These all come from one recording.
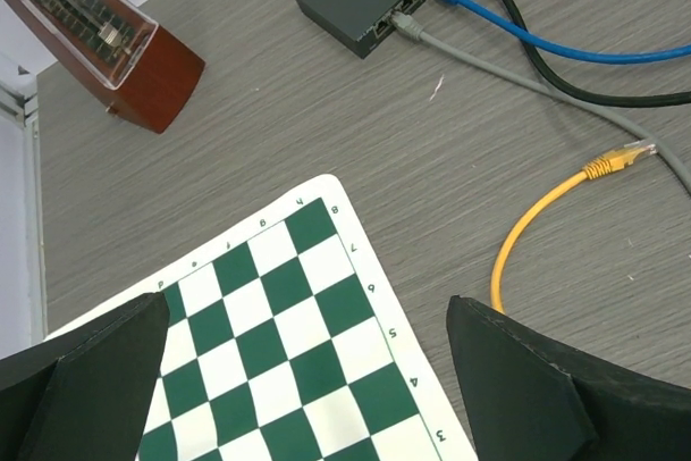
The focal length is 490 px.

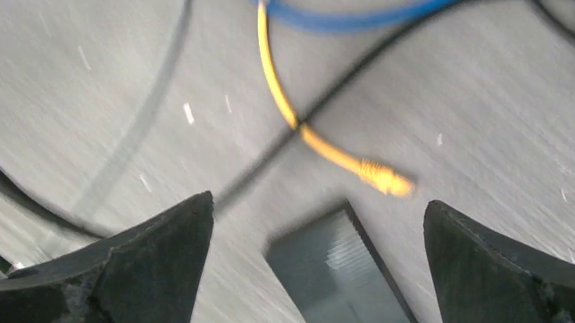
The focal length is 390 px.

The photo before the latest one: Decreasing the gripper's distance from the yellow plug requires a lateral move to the right.
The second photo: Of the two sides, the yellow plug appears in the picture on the right.
